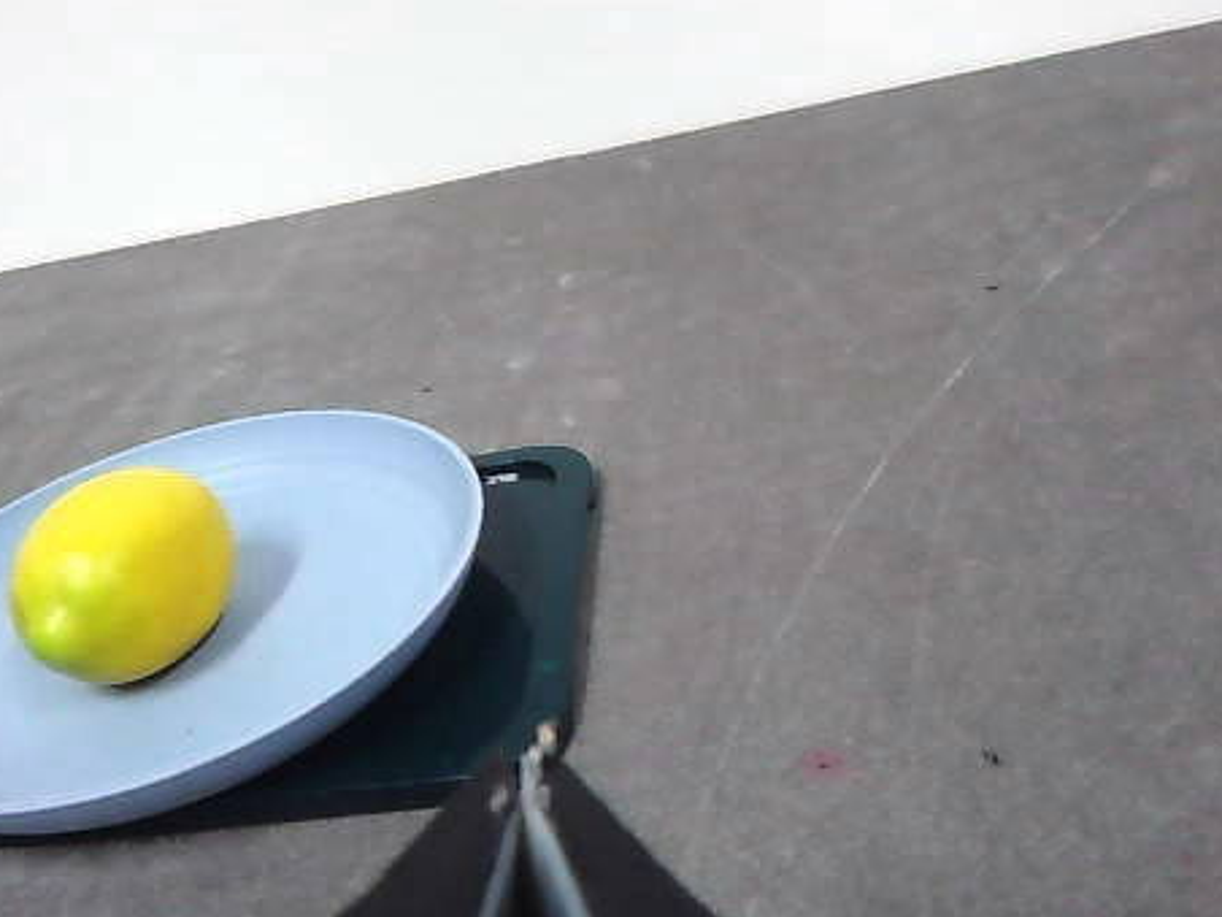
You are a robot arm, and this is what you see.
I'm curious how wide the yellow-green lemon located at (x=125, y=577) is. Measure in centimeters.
Roughly 6.1 cm

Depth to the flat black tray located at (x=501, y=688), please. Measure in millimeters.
Roughly 325 mm

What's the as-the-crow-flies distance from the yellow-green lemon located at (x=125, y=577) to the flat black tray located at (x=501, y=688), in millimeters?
Roughly 106 mm

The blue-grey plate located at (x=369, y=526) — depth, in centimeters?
Roughly 39.6 cm

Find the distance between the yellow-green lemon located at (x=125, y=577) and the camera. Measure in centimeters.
Roughly 33.0 cm

